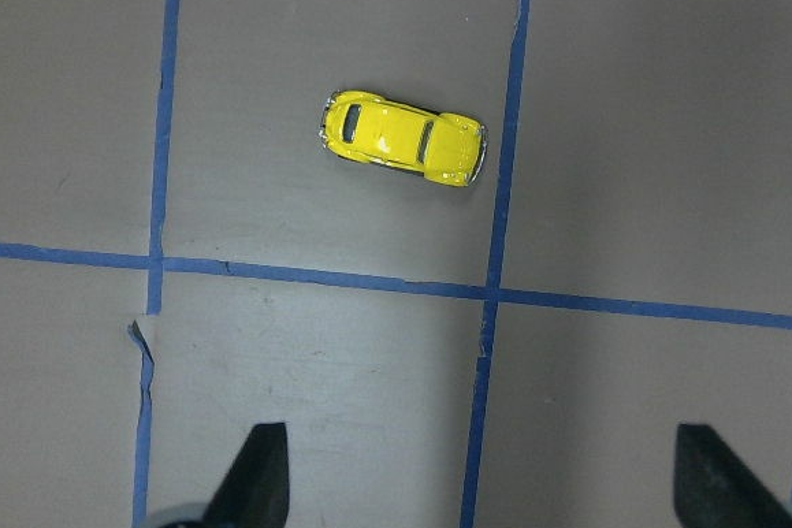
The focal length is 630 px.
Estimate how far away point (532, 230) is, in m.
0.453
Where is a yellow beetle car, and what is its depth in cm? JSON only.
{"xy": [367, 127], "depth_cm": 42.0}
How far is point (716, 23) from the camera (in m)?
0.441
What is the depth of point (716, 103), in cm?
44.5
